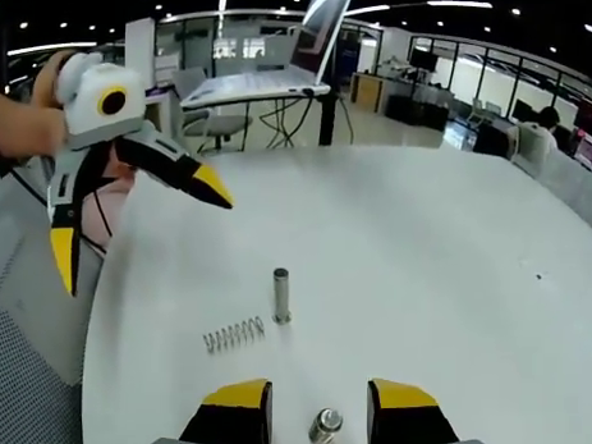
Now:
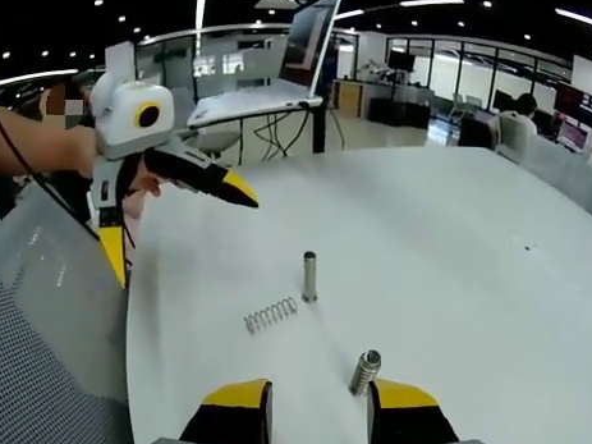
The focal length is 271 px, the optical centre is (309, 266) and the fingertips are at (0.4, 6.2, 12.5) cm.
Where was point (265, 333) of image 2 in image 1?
[226, 354]
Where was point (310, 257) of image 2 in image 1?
[280, 275]
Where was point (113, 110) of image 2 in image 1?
[77, 95]
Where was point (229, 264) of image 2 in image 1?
[202, 267]
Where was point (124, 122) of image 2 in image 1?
[87, 108]
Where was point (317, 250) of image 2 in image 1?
[294, 262]
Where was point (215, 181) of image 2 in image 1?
[185, 175]
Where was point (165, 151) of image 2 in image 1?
[135, 140]
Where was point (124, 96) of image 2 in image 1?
[90, 80]
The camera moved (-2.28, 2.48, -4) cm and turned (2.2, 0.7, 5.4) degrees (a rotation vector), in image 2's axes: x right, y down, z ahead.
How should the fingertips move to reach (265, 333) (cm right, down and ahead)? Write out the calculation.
In image 1: (226, 354)
Lens distortion: too large to triangulate
Estimated depth ≈ 24.8 cm
Right of the camera ≈ -4.1 cm
Down from the camera ≈ 6.3 cm
From the fingertips = (right, down, depth) - fingertips = (-4.1, 6.3, 24.8) - (0.4, 6.2, 12.5) = (-4.5, 0.1, 12.3) cm
Would the fingertips close on that exact spot? no
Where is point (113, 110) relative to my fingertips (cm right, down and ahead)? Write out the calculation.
In image 1: (77, 95)
Lens distortion: too large to triangulate
Estimated depth ≈ 14.2 cm
Right of the camera ≈ -15.2 cm
Down from the camera ≈ -12.0 cm
From the fingertips = (right, down, depth) - fingertips = (-15.2, -12.0, 14.2) - (0.4, 6.2, 12.5) = (-15.6, -18.2, 1.7) cm
Would the fingertips close on that exact spot? no
